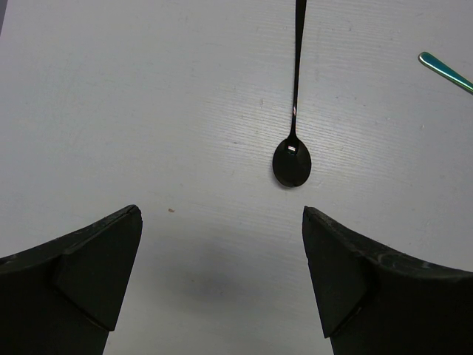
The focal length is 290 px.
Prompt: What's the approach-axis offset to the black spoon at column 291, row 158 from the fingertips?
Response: About 120 mm.

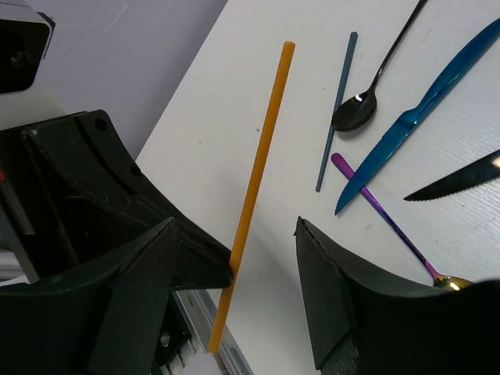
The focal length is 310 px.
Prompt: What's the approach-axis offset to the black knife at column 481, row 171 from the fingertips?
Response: About 83 mm.

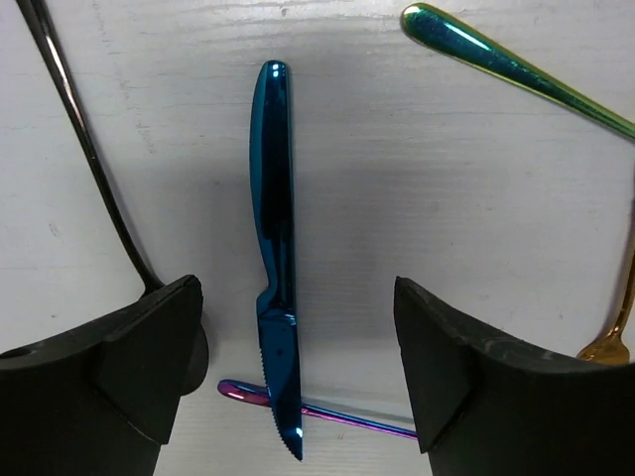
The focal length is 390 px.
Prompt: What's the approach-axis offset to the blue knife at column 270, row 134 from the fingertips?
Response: About 43 mm.

